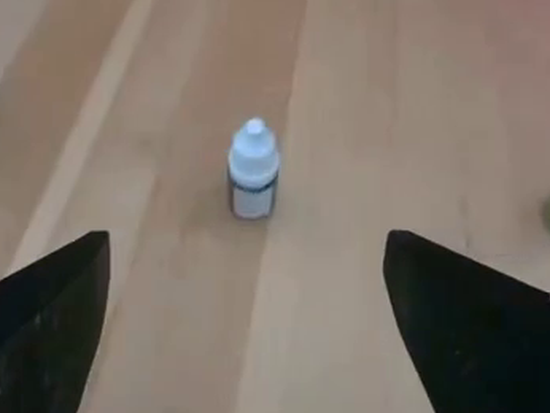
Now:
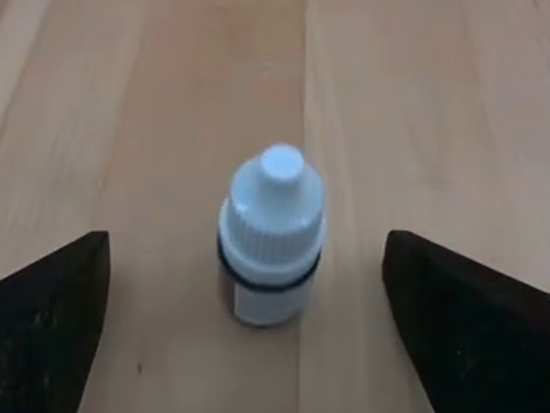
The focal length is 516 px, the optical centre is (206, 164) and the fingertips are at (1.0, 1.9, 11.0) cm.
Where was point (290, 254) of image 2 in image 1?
[262, 169]
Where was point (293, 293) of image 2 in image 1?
[264, 195]
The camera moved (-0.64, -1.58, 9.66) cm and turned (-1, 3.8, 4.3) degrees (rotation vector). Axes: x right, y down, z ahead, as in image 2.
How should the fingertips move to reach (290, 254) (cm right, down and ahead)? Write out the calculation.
Match in image 1: (262, 169)
Lens distortion: small
Corrected for the turn = (262, 169) rotated by (1, -3.8, -4.3) degrees = (227, 157)
Shift in y = 157 - 254 = -97 px
Pixels from centre = 157 - 164 = -7 px
Depth = (focal length × move down - pixels from centre × move ahead) / shift = (516 × (-1.58) - (-7) × 9.66) / (-97) = (-815.28 - (-67.62)) / (-97) = -747.66 / (-97) = 7.7 cm
Right of the camera = (x - centre x) × depth / focal length = (290 - 206) × 7.7 / 516 = 1.3 cm
Down from the camera = (y - centre y) × depth / focal length = (254 - 164) × 7.7 / 516 = 1.3 cm
From the fingertips = (right, down, depth) - fingertips = (1.3, 1.3, 7.7) - (1.0, 1.9, 11.0) = (0.3, -0.6, -3.3) cm
Between the fingers? maybe
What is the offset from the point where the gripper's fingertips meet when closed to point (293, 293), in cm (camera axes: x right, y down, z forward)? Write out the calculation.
Match in image 1: (264, 195)
Lens distortion: small
Corrected for the turn = (264, 195) rotated by (1, -3.8, -4.3) degrees = (231, 183)
Shift in y = 183 - 293 = -110 px
Pixels from centre = 183 - 164 = 19 px
Depth = (focal length × move down - pixels from centre × move ahead) / shift = (516 × (-1.58) - 19 × 9.66) / (-110) = (-815.28 - 183.54) / (-110) = -998.82 / (-110) = 9.1 cm
Right of the camera = (x - centre x) × depth / focal length = (293 - 206) × 9.1 / 516 = 1.5 cm
Down from the camera = (y - centre y) × depth / focal length = (293 - 164) × 9.1 / 516 = 2.3 cm
From the fingertips = (right, down, depth) - fingertips = (1.5, 2.3, 9.1) - (1.0, 1.9, 11.0) = (0.5, 0.4, -1.9) cm
Between the fingers? yes
